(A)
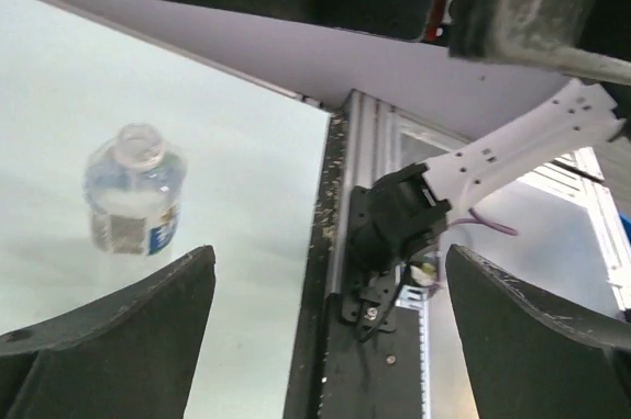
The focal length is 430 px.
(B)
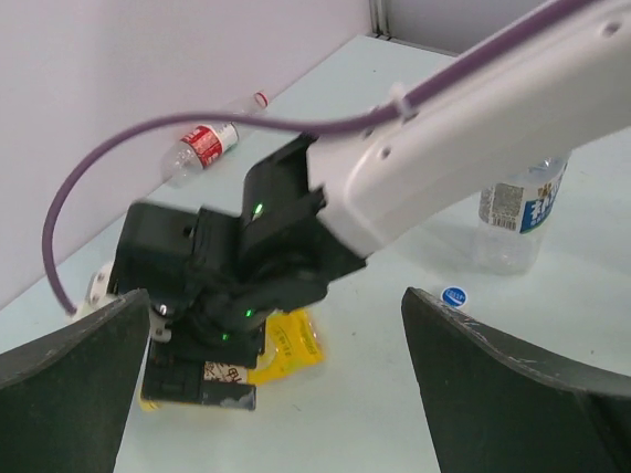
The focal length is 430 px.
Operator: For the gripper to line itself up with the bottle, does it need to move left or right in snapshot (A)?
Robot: left
